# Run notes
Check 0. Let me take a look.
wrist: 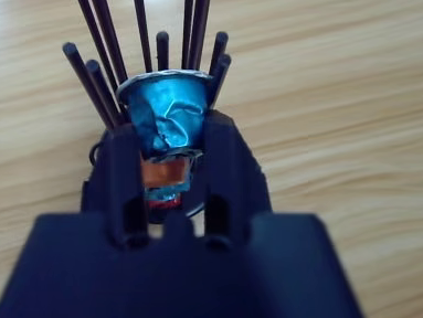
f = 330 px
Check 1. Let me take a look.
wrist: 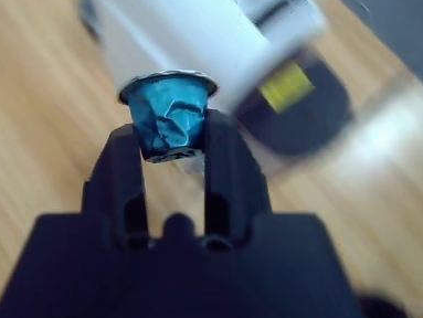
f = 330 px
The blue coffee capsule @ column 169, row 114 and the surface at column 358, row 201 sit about 41.2 centimeters from each other.
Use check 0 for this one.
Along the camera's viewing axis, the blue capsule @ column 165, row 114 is 10.7 centimeters out.
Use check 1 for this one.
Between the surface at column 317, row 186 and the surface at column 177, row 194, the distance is 18.6 centimeters.
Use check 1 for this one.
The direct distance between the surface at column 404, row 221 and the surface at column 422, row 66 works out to 164.2 centimeters.
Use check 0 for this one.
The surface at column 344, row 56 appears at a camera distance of 32.4 centimeters.
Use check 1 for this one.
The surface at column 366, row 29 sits 57.0 centimeters from the camera.
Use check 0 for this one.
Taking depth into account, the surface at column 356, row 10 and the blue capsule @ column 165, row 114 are 31.1 centimeters apart.
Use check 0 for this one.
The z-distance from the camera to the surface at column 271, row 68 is 31.3 centimeters.
